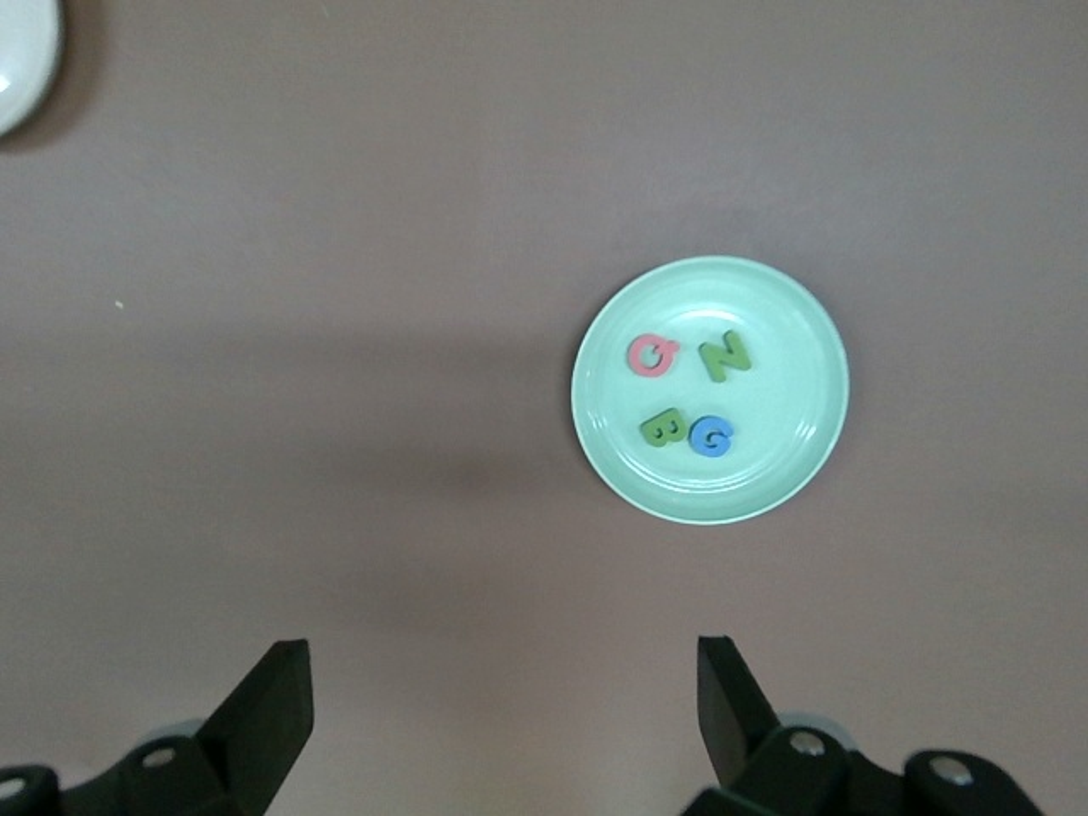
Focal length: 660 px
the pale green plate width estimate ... 0.198 m.
